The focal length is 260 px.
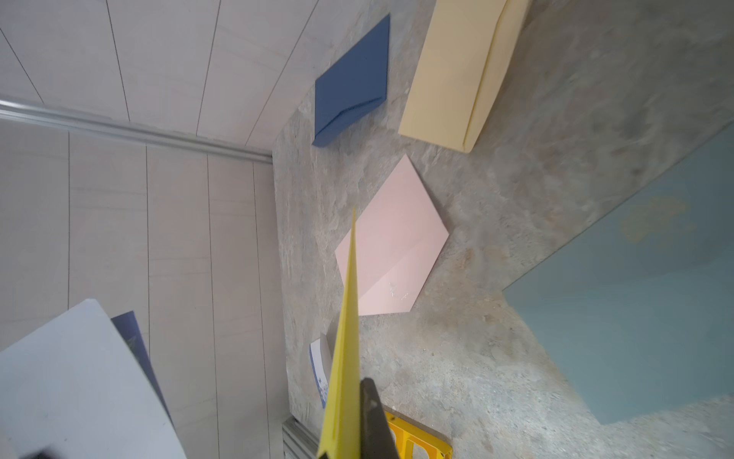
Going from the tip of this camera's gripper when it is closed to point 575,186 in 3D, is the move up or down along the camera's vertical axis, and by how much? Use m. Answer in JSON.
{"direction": "up", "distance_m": 0.094}

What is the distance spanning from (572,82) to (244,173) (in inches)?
30.37

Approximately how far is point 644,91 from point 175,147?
0.853m

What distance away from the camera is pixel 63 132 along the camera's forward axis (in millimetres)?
570

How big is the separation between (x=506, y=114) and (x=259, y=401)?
813 millimetres

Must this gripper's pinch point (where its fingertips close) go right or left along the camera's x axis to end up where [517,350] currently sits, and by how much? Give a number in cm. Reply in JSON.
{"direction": "right", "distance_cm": 15.4}

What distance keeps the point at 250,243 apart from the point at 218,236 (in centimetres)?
8.6

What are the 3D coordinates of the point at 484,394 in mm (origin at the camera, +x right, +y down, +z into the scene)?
(136, 148, 270)

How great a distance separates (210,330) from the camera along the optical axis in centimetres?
67.4

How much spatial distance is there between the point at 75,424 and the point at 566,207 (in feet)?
1.280

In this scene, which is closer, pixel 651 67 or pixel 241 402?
pixel 651 67

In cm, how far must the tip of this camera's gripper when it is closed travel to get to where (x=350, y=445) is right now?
3.0

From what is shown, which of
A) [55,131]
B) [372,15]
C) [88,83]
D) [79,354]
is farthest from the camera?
[55,131]

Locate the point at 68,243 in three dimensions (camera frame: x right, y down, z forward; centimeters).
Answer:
(-61.7, -0.1, 55.1)

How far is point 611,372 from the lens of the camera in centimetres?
19.2

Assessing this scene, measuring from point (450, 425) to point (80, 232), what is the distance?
795 mm

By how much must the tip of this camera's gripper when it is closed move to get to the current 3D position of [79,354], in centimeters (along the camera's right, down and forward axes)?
(-17.7, 1.5, 6.8)

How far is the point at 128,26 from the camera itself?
1.316 feet

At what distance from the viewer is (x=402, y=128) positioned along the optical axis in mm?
354

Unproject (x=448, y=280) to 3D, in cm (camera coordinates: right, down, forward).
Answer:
(11.0, 4.1, 30.2)

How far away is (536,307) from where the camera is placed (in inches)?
9.06

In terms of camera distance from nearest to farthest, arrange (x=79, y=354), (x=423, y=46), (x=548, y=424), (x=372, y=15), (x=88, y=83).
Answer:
1. (x=79, y=354)
2. (x=548, y=424)
3. (x=423, y=46)
4. (x=372, y=15)
5. (x=88, y=83)

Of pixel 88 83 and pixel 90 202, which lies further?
pixel 90 202

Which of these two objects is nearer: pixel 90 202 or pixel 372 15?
pixel 372 15

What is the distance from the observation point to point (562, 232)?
0.705 feet

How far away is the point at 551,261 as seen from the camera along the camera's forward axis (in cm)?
22.1

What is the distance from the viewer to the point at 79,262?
21.93 inches
